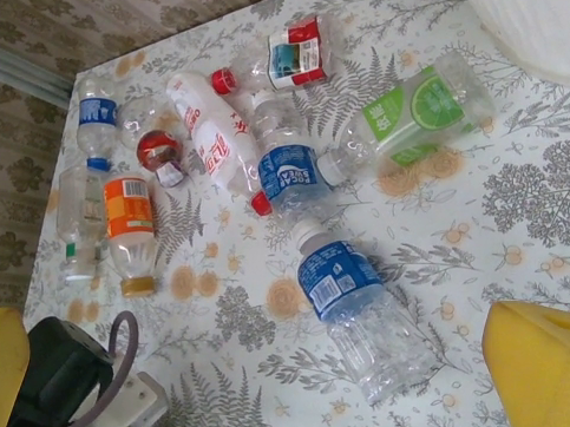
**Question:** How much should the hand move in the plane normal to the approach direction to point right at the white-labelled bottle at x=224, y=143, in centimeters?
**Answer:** To center the white-labelled bottle at x=224, y=143 on the tool axis, the gripper moves 2.7 cm to the left and 14.6 cm down.

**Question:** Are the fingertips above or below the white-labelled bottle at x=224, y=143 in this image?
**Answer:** In the image, the fingertips are below the white-labelled bottle at x=224, y=143.

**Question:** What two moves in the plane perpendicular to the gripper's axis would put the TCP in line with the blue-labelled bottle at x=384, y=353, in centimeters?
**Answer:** In the gripper frame, pointing the fingers straight at the blue-labelled bottle at x=384, y=353 calls for a shift of 11.8 cm to the right and 25.7 cm down.

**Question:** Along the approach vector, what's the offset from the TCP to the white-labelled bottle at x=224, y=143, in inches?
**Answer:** Still 16.5 in.

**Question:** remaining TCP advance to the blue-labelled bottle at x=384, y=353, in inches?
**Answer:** It's 8.6 in.

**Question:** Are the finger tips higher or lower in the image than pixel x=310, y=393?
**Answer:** In the image, the finger tips appear higher than pixel x=310, y=393.

